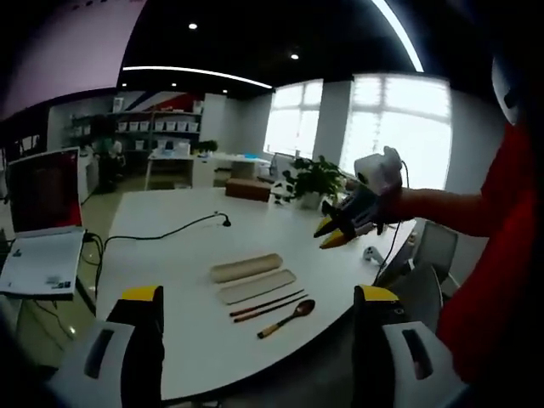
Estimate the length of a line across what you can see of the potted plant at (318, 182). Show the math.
Actual size ~ 39.1 cm
Edges: (284, 177), (341, 186)
Size in the image = sqrt((341 - 284)**2 + (186 - 177)**2) = 58 px
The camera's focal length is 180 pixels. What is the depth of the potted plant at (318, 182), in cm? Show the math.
Depth = focal length * actual size / size in the image = 180 * 39.1 / 58 = 121.3 cm
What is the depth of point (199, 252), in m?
0.577
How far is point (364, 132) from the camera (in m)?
2.394
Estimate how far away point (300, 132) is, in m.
3.673
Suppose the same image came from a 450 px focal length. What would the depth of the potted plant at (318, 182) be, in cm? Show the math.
Depth = focal length * actual size / size in the image = 450 * 39.1 / 58 = 303.4 cm
